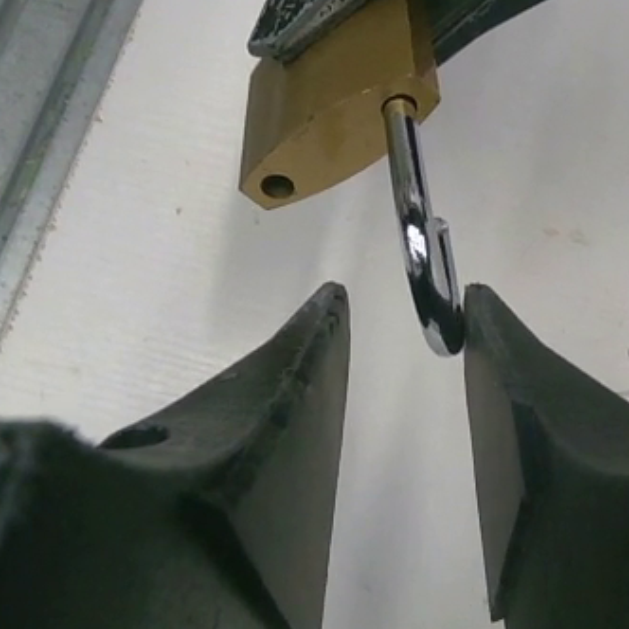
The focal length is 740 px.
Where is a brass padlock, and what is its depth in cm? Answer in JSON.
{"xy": [317, 129], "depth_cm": 14.5}
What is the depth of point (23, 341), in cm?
24.6
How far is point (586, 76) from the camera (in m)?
0.348
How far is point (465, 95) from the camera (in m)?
0.326
